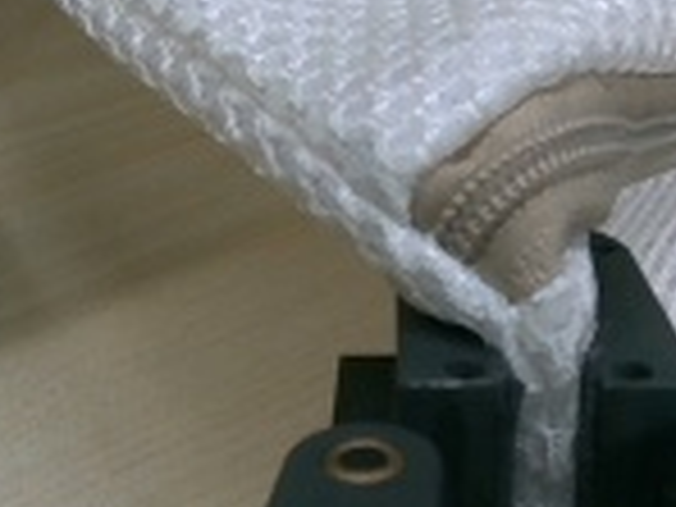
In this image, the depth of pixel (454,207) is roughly 9.0cm.
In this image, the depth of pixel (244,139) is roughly 9.7cm.
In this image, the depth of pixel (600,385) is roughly 7.9cm.
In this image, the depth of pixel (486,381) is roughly 8.1cm.
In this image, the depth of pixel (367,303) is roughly 18.1cm.
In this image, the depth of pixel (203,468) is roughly 15.8cm.
